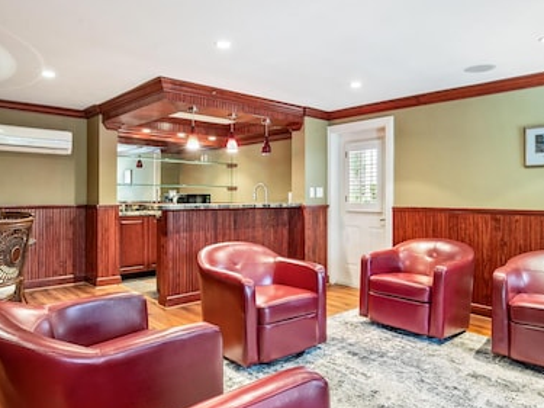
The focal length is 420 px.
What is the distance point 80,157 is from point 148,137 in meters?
1.30

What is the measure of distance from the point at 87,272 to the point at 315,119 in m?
3.64

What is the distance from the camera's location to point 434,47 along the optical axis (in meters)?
3.41

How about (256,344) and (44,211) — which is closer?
(256,344)

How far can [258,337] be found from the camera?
9.36 ft

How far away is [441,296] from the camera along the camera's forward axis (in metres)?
3.48

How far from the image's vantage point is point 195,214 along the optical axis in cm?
446

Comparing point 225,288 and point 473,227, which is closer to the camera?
point 225,288

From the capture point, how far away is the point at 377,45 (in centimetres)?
334

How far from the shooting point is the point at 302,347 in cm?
310

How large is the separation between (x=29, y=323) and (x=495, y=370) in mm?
2956

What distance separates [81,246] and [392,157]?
4116 mm

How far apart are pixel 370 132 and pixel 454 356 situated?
3023mm

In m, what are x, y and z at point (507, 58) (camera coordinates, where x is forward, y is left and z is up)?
(3.72, -1.89, 1.17)

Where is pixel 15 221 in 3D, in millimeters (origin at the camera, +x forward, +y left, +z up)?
(2851, 1859, -127)

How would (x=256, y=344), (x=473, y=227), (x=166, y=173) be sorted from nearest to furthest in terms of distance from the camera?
1. (x=256, y=344)
2. (x=473, y=227)
3. (x=166, y=173)

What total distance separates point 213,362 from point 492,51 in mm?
3211

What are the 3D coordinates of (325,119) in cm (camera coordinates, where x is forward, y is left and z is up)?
(575, -68, 110)

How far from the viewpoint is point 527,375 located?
9.73ft

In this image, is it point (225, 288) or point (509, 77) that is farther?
point (509, 77)

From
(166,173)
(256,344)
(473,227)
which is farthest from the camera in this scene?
(166,173)

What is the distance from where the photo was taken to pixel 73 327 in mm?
1984

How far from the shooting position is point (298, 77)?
13.6ft
